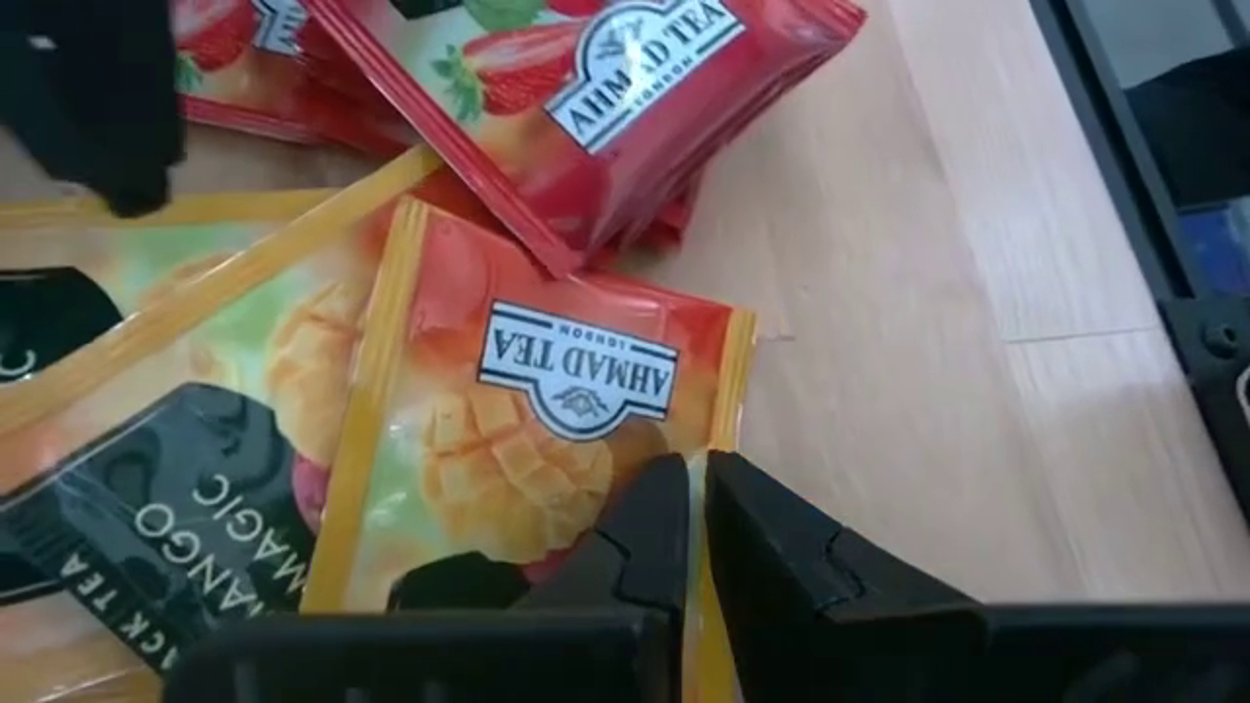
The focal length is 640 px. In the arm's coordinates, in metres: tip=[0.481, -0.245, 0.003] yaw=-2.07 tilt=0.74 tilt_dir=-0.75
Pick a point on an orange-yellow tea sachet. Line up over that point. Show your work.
Orange-yellow tea sachet: pixel (538, 420)
Where the gripper would land: (689, 470)
Error right in the picture ≈ -0.026 m
Error up in the picture ≈ 0.003 m
Picture right, in the arm's axes = (cos(yaw), sin(yaw)) = (cos(-2.07), sin(-2.07)) = (-0.479, -0.878)
Picture up, in the arm's axes = (-sin(yaw), cos(yaw)) = (0.878, -0.479)
Move = error right · picture right + error up · picture up = -0.026 · (-0.479, -0.878) + 0.003 · (0.878, -0.479) = (0.015, 0.021) m
New position = tip + move = (0.481, -0.245) + (0.015, 0.021) = (0.496, -0.224) m
Length of the move = √(0.015² + 0.021²) = 0.026 m
Lined up already (within 0.02 m)? 0.026 ≥ 0.02, so no
